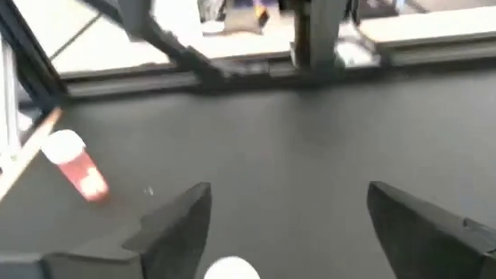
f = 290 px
the white cap located at <62, 146> left/right of gripper	left
jaw tips to the white cap located at <62, 146> forward along the approach axis	12.0 cm
